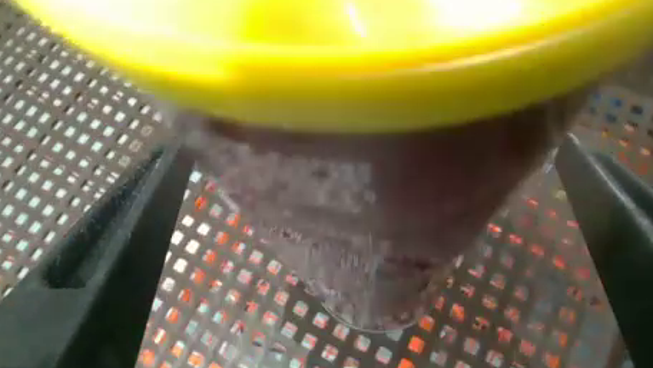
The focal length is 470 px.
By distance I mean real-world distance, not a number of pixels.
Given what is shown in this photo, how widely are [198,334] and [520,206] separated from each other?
0.166m

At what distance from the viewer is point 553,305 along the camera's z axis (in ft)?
0.688

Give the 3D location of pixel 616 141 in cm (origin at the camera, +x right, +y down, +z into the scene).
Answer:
(14.6, -2.2, 23.1)

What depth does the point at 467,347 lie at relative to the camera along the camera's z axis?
8.14 inches

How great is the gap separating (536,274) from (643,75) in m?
0.116

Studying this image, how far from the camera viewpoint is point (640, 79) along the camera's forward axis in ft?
0.758

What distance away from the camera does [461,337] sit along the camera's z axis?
209 millimetres

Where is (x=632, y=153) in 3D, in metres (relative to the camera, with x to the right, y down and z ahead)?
(0.153, -0.015, 0.229)

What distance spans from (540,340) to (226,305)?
14.5 centimetres

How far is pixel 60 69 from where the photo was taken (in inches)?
11.43

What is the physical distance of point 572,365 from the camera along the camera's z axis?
0.654ft

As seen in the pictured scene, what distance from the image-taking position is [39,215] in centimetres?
25.8

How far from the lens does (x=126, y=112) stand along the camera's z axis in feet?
0.907

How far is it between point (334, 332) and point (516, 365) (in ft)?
0.265

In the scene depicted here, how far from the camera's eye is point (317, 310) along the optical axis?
0.221 meters

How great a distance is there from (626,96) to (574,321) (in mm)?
120

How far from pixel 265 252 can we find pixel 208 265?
0.097 feet

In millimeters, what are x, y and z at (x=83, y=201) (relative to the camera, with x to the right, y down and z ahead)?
(-132, 9, 258)
